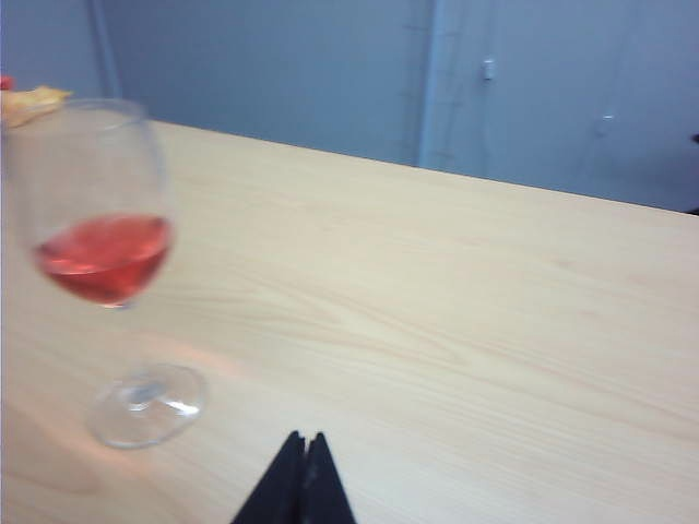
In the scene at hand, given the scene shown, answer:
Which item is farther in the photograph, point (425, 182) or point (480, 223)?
point (425, 182)

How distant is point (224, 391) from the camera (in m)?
0.355

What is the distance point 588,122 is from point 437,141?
503 millimetres

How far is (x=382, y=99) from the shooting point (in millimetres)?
1847

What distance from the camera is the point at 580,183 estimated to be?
1.671m

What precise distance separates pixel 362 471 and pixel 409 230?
12.15 inches

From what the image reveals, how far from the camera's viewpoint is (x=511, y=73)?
161.4 cm

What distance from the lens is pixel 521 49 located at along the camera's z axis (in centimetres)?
157.1

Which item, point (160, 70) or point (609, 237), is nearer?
point (609, 237)

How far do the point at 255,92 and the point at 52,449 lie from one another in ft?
6.320

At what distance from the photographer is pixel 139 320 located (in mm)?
422

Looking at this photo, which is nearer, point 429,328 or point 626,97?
point 429,328

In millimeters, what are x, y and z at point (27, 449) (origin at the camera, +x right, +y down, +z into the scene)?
(-207, 119, 313)

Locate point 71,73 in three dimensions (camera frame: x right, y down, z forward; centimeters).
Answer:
(-118.7, -78.1, 208.3)

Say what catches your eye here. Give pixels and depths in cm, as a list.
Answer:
- goblet [107,269]: 25.2 cm

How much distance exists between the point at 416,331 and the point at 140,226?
0.235 m

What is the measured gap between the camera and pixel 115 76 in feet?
7.590

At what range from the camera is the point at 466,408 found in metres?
0.344
